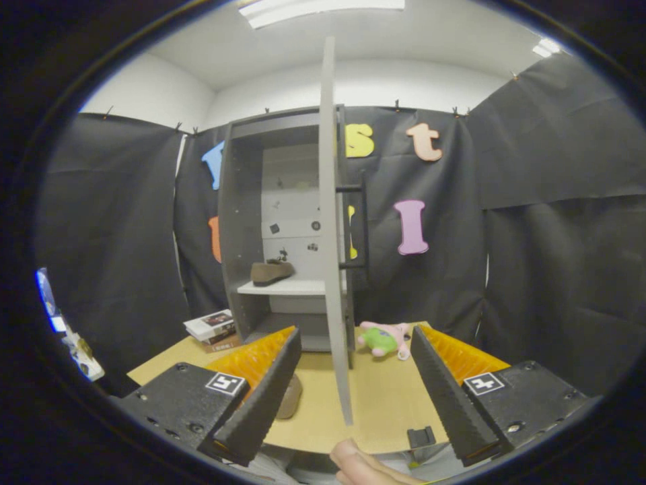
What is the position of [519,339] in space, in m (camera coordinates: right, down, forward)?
(0.900, 0.536, 0.587)

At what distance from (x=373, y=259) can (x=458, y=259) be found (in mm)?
462

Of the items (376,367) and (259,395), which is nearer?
(259,395)

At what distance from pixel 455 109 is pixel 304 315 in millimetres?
1619

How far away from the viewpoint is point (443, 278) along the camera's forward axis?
990mm

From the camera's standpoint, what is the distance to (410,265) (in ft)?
3.34

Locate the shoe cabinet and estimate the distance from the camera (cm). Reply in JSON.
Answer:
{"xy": [239, 222], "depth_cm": 71.3}

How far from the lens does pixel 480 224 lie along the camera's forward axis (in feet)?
3.10

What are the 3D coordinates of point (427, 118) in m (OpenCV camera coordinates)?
(0.592, -0.870, 0.978)

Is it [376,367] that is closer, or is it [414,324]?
[376,367]

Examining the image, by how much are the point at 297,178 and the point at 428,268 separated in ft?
2.62

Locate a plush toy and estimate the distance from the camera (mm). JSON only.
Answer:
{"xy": [384, 339], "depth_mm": 669}

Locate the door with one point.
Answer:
(332,235)

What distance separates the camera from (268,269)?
0.68m

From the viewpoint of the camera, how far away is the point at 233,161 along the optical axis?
0.65m

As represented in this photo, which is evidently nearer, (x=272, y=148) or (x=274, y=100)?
(x=272, y=148)

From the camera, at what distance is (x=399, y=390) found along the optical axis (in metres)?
0.45

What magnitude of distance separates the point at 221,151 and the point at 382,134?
978 mm

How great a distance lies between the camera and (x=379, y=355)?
627 millimetres

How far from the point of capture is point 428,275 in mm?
1004
